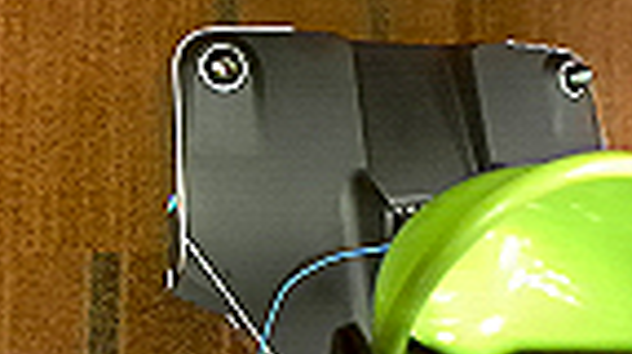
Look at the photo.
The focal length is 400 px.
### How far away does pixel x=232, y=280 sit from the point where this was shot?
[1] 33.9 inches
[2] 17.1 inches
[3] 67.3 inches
[2]

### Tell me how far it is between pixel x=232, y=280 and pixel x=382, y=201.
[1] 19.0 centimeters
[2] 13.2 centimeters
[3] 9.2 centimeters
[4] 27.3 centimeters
[1]

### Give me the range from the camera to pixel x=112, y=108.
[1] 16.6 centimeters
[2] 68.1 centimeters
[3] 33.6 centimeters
[2]

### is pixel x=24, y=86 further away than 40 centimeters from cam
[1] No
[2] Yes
[2]

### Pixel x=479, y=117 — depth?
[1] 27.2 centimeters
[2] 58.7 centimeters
[2]

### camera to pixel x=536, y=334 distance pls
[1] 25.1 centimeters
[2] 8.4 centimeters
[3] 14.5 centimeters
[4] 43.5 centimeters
[3]

